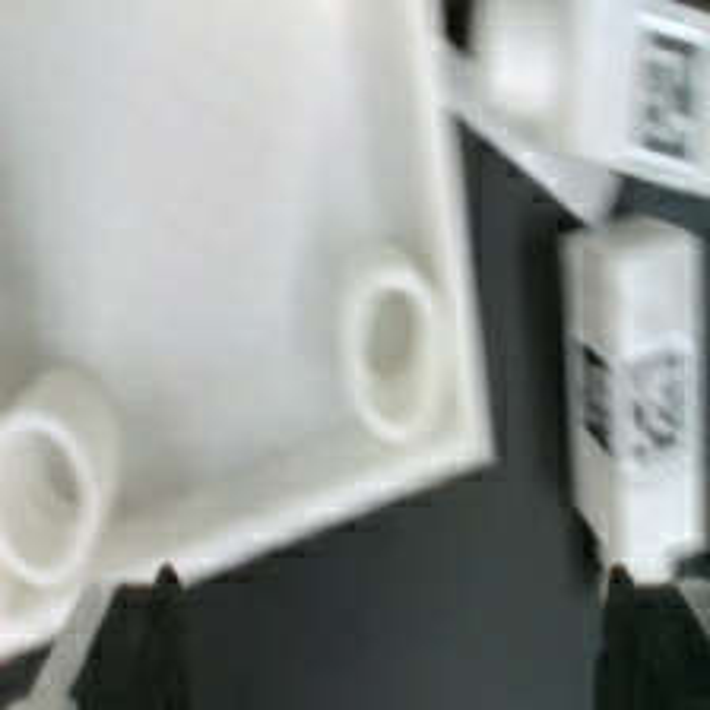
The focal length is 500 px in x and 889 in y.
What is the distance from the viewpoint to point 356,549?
20.3 cm

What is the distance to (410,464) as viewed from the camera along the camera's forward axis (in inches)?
7.41

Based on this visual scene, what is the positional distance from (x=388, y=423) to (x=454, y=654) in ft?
0.236

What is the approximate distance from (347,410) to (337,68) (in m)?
0.073

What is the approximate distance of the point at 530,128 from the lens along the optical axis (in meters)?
0.181

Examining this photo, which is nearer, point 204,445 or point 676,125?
point 676,125

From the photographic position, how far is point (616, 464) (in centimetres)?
17.9

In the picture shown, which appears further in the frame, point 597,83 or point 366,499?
point 366,499

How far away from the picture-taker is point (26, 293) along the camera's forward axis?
181mm

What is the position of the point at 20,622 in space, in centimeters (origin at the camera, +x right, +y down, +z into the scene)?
(-12.3, 5.6, 18.1)

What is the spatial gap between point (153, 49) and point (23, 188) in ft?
0.176

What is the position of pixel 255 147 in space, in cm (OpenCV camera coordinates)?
(-3.8, -4.1, 18.2)

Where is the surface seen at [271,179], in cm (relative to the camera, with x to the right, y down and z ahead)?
(-3.3, -3.5, 18.4)

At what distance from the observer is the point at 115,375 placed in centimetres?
18.8

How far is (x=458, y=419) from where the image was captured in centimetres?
19.0

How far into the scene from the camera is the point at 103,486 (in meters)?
0.180

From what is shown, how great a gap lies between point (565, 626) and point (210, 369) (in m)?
0.162

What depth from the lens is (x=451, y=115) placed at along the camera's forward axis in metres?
0.184

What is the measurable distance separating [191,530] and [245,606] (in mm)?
30

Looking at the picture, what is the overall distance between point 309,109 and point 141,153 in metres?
0.060
